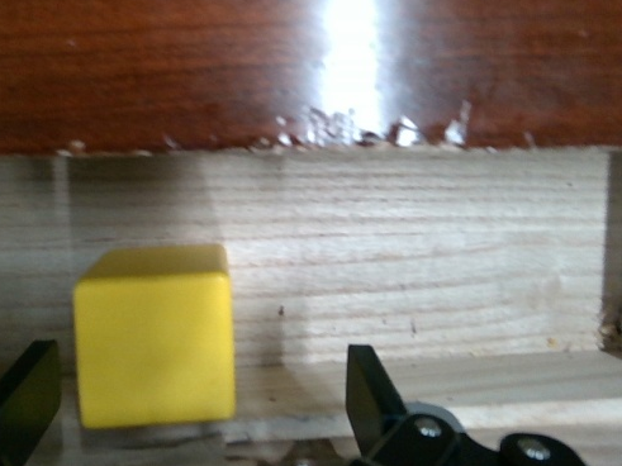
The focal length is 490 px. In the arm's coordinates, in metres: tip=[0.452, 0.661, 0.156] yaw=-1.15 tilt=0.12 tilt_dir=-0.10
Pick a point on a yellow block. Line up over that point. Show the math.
Yellow block: pixel (157, 334)
Going straight down, the gripper lands at: (207, 356)
Offset right in the picture ≈ -0.016 m
Offset up in the picture ≈ 0.011 m
Picture right, in the arm's axes = (cos(yaw), sin(yaw)) = (cos(-1.15), sin(-1.15)) = (0.408, -0.913)
Picture up, in the arm's axes = (-sin(yaw), cos(yaw)) = (0.913, 0.408)
Move = offset right × picture right + offset up × picture up = -0.016 × (0.408, -0.913) + 0.011 × (0.913, 0.408) = (0.004, 0.019) m
New position = tip + move = (0.452, 0.661) + (0.004, 0.019) = (0.456, 0.680) m
Distance to move = √(0.004² + 0.019²) = 0.019 m
Lined up before moving (within 0.02 m)? 0.019 < 0.02, so yes
